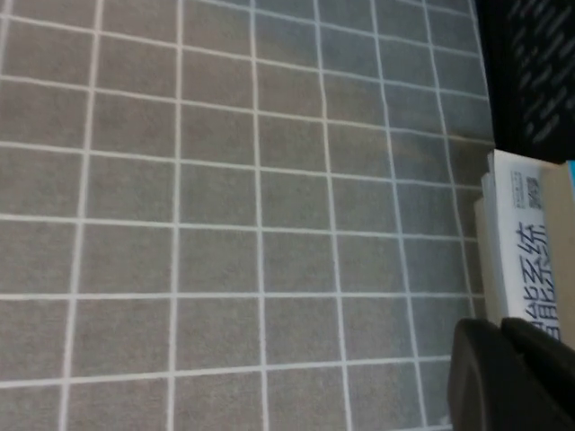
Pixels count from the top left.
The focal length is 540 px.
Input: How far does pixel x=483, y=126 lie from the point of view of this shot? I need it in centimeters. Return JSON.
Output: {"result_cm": 43.2}
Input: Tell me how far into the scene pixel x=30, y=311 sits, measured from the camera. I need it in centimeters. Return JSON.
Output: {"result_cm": 27.0}
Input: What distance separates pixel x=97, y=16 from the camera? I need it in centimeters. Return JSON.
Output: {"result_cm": 34.7}
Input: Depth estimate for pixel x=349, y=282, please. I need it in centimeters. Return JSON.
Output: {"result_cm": 33.9}
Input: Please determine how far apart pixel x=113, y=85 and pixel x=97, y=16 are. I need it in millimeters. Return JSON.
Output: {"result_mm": 52}
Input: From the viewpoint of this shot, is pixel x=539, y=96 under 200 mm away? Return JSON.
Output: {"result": false}
